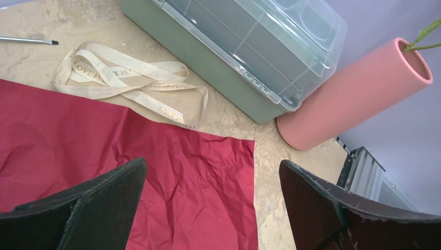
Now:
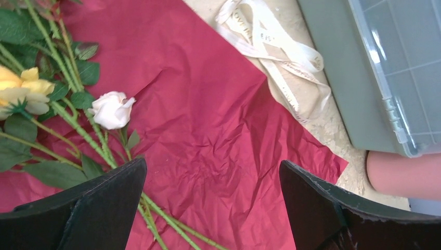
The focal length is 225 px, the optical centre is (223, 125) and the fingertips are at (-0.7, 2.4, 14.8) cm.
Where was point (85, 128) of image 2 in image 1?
out of view
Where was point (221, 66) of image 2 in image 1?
[77, 120]
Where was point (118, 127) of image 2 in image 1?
out of view
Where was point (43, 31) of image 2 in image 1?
out of view
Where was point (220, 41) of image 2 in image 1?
[66, 98]
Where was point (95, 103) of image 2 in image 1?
out of view
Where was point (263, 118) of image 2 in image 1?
[147, 144]
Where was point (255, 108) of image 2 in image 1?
[131, 139]
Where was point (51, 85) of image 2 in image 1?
out of view
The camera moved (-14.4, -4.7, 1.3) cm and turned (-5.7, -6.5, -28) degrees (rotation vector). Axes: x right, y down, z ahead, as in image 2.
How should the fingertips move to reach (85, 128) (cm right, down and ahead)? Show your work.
Same point in image 1: out of view, so can't triangulate
Depth by eye ≈ 25.5 cm
Right of the camera ≈ -15.8 cm
Down from the camera ≈ 0.3 cm
Offset = (right, down, depth) − fingertips = (-15.8, 0.3, 25.5) − (-0.7, 2.4, 14.8) = (-15.1, -2.1, 10.7) cm
Between the fingers? no
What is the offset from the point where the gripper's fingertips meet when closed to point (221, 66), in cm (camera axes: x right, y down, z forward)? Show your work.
Same point in image 1: (77, 120)
Lens distortion: small
Without the rotation = (77, 120) rotated by (5.7, 6.5, 28) degrees = (131, 40)
Disparity in x = 131 − 221 = -90 px
Pixels from centre = 131 − 223 = -92 px
Depth = (focal length × move right − pixels from centre × move ahead) ÷ disparity = (225 × (-14.4) − (-92) × 1.3) ÷ (-90) = (-3240 − (-119.6)) ÷ (-90) = -3120.4 ÷ (-90) = 34.7 cm
Right of the camera = (x − centre x) × depth ÷ focal length = (221 − 223) × 34.7 ÷ 225 = -0.3 cm
Down from the camera = (y − centre y) × depth ÷ focal length = (66 − 125) × 34.7 ÷ 225 = -9.1 cm
Offset = (right, down, depth) − fingertips = (-0.3, -9.1, 34.7) − (-0.7, 2.4, 14.8) = (0.4, -11.5, 19.9) cm
Between the fingers? no
